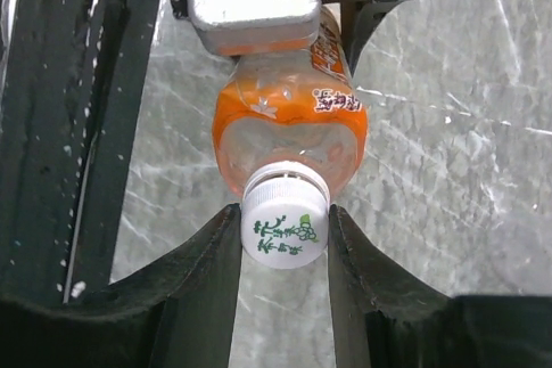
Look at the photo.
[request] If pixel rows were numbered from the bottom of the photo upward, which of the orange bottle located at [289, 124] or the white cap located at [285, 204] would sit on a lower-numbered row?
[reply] the white cap
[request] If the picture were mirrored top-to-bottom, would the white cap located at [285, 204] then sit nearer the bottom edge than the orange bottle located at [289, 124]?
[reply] no
